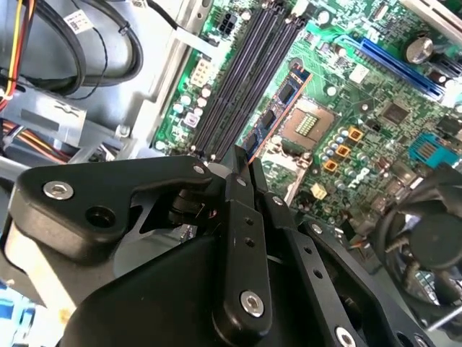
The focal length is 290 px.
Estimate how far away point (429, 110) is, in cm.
25.8
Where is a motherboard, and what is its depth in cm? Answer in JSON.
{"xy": [336, 90], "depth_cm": 24.6}
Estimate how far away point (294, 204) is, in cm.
30.6
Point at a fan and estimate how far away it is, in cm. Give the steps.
Pixel: (426, 245)
Endpoints: (417, 187), (417, 317)
Size in the image = 317 - 187 = 130 px
Actual size ≈ 10.1 cm
Depth = focal length * actual size / size in the image = 290 * 10.1 / 130 = 22.5 cm
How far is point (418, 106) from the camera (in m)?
0.255
